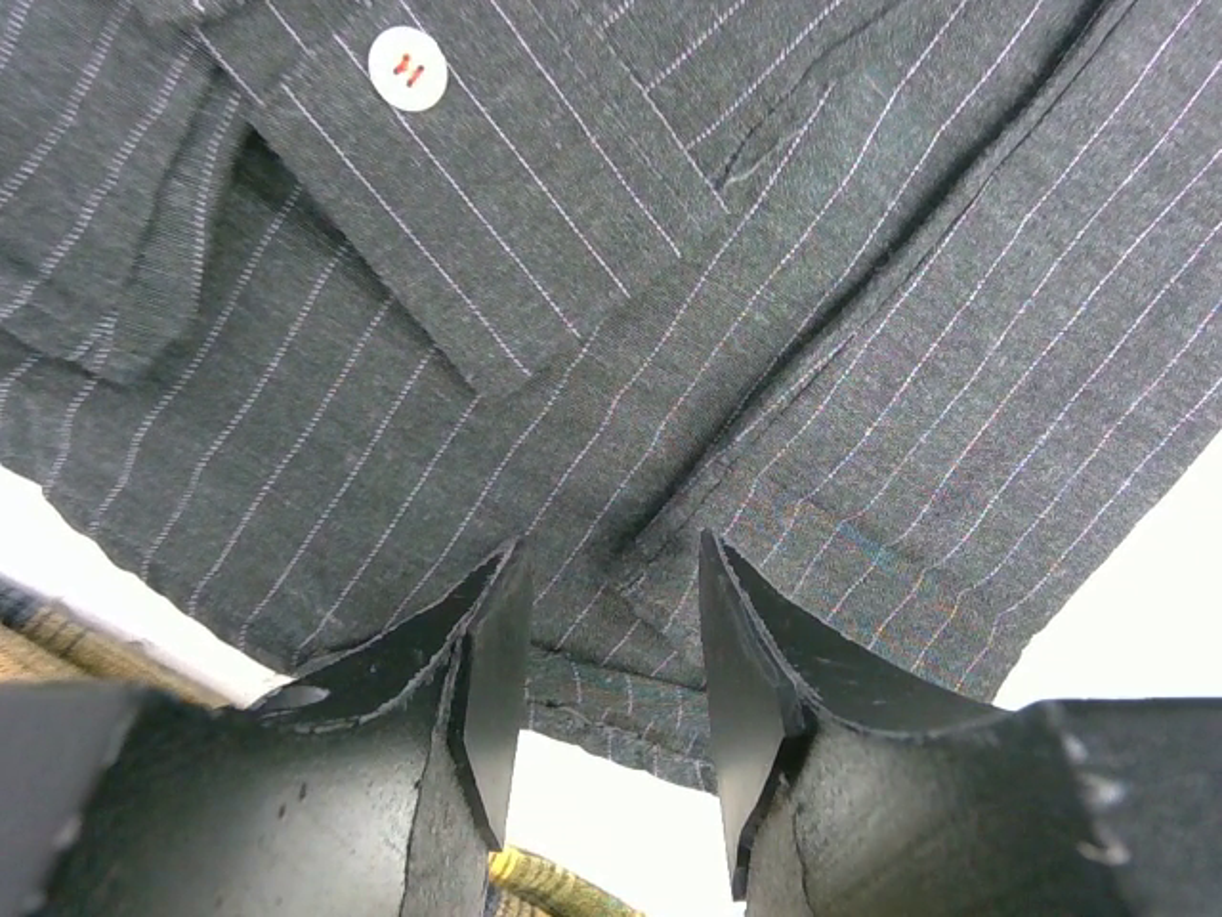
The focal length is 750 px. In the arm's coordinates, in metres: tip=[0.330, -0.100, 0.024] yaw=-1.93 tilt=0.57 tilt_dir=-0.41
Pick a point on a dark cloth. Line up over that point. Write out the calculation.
Dark cloth: at (837, 285)
Going straight down, the gripper lands at: (613, 549)
Offset right in the image ~ 0.043 m
Offset up in the image ~ 0.051 m
Image right, in the arm's axes = (cos(yaw), sin(yaw)) = (cos(-1.93), sin(-1.93)) = (-0.352, -0.936)
Image up, in the arm's axes = (-sin(yaw), cos(yaw)) = (0.936, -0.352)
Move = offset right * image right + offset up * image up = 0.043 * (-0.352, -0.936) + 0.051 * (0.936, -0.352) = (0.033, -0.058) m
New position = tip + move = (0.330, -0.100) + (0.033, -0.058) = (0.363, -0.158) m
Length of the move = sqrt(0.033**2 + (-0.058)**2) = 0.067 m
Lined up already (within 0.02 m)? 0.067 >= 0.02, so no
